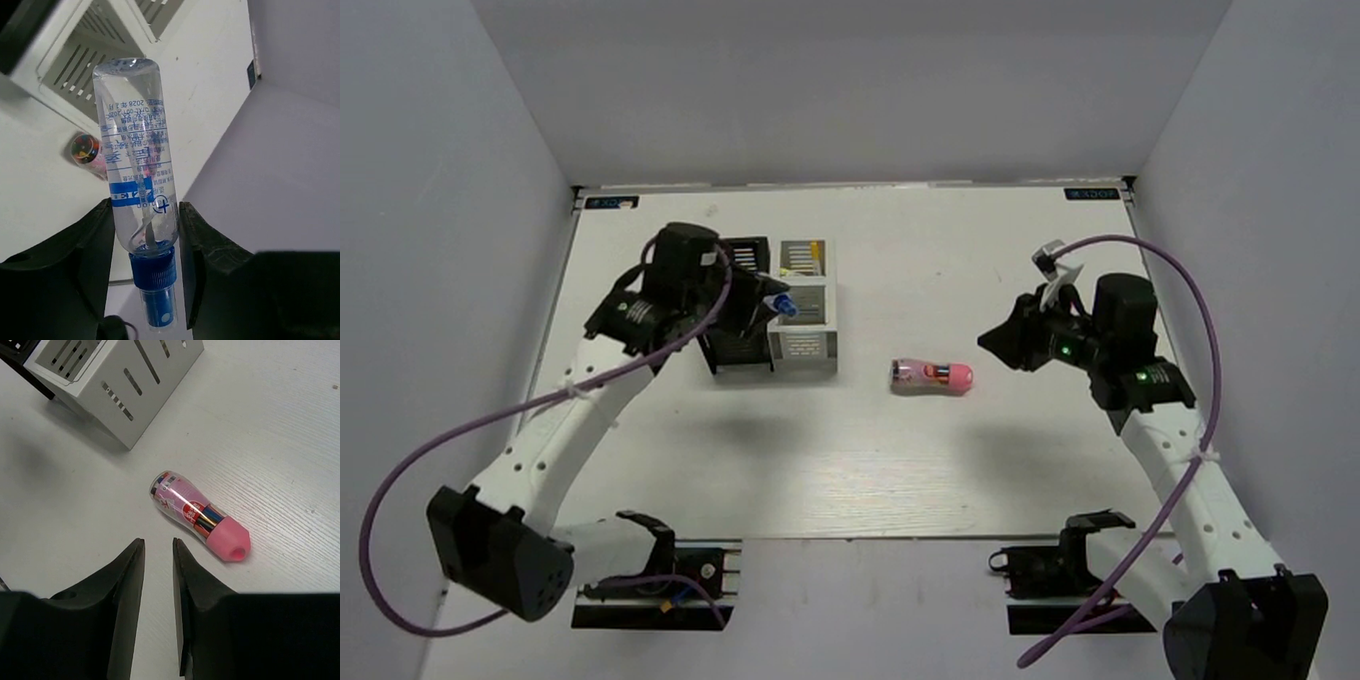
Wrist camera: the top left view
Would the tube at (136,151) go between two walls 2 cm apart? No.
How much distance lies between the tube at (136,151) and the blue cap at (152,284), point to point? 6.4 cm.
